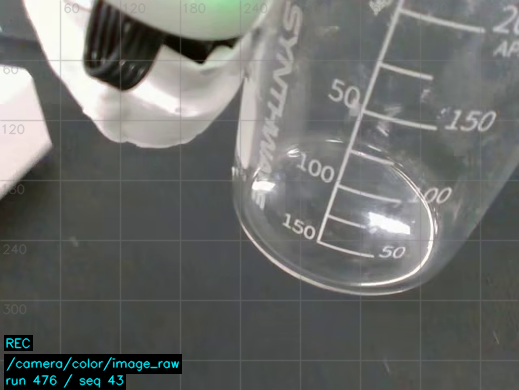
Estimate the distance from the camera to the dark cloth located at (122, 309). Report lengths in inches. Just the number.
9.1
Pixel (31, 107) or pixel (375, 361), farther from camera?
pixel (31, 107)
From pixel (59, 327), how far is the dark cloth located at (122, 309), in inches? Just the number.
1.1
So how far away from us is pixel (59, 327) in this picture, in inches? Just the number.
8.8
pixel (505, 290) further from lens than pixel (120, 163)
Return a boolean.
false
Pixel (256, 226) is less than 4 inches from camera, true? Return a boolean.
false
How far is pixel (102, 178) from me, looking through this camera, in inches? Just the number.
11.9
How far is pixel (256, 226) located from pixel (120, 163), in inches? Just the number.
4.1
